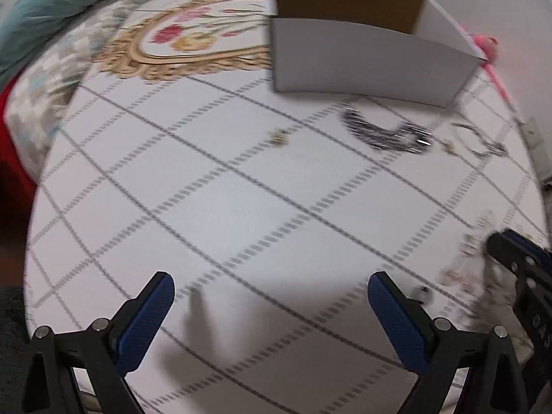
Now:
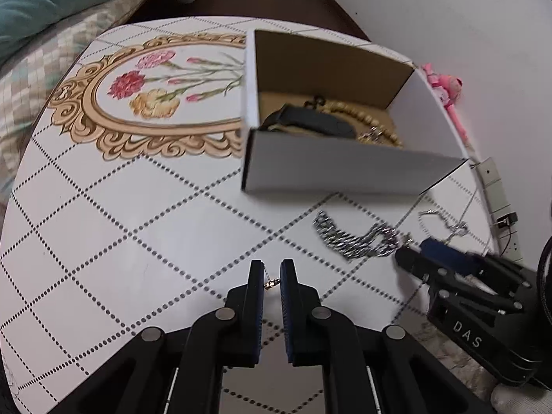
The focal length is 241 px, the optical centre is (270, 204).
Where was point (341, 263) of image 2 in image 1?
[371, 152]
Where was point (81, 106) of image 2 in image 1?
[126, 55]
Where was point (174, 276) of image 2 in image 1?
[206, 162]
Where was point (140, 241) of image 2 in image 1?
[177, 137]
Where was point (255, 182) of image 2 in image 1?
[283, 78]
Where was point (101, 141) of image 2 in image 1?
[145, 73]
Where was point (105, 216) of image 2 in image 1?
[147, 123]
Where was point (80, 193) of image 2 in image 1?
[125, 111]
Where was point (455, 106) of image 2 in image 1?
[494, 66]
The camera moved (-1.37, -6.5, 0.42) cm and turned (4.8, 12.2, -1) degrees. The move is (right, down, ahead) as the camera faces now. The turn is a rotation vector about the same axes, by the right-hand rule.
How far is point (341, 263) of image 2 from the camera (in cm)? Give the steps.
Same point in image 1: (371, 152)
Lens distortion: too large to triangulate
Depth ~ 16.9 cm
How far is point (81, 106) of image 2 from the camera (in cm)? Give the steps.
Same point in image 1: (126, 55)
Lens distortion: too large to triangulate
Depth ~ 18.3 cm
